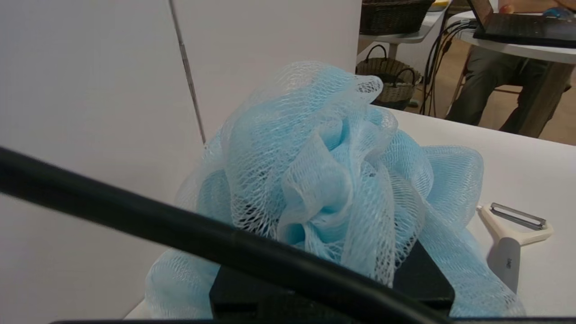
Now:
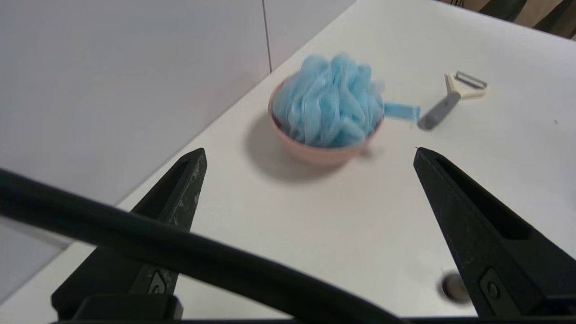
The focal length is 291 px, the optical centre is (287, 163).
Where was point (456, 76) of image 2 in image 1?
[492, 209]
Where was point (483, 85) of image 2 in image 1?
[540, 222]
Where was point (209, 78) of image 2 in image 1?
[109, 254]
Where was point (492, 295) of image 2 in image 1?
on the gripper
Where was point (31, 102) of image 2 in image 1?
out of view
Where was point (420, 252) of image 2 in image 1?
out of view
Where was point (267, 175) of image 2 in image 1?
out of view
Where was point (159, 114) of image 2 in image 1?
out of view
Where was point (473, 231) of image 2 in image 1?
on the gripper
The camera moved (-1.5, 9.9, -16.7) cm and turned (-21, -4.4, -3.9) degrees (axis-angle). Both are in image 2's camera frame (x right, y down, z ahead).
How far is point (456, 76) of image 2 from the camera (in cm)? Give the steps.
Same point in image 1: (492, 209)
Lens distortion: small
Corrected for the turn = (492, 209) rotated by (21, 4.4, 3.9) degrees = (527, 116)
Shift in x = 527 − 456 = 71 px
Pixels from centre = 527 − 287 = 240 px
Depth = (focal length × move right − pixels from centre × move ahead) / shift = (291 × (-1.5) − 240 × (-16.7)) / 71 = (-436.5 − (-4008)) / 71 = 3571.5 / 71 = 50.3 cm
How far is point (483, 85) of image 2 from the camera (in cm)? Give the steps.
Same point in image 1: (540, 222)
Lens distortion: small
Corrected for the turn = (540, 222) rotated by (21, 4.4, 3.9) degrees = (576, 133)
Shift in x = 576 − 483 = 93 px
Pixels from centre = 576 − 287 = 289 px
Depth = (focal length × move right − pixels from centre × move ahead) / shift = (291 × (-1.5) − 289 × (-16.7)) / 93 = (-436.5 − (-4826.3)) / 93 = 4389.8 / 93 = 47.2 cm
